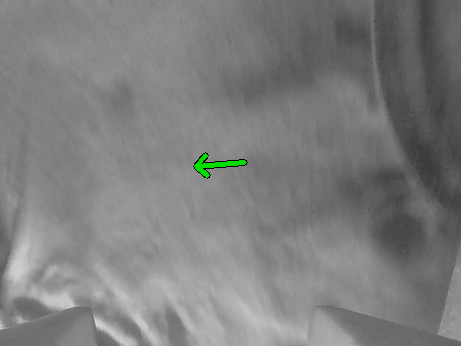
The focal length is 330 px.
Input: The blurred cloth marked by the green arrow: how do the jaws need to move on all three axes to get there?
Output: 0.2 cm left, 1.5 cm up, 9.0 cm forward.
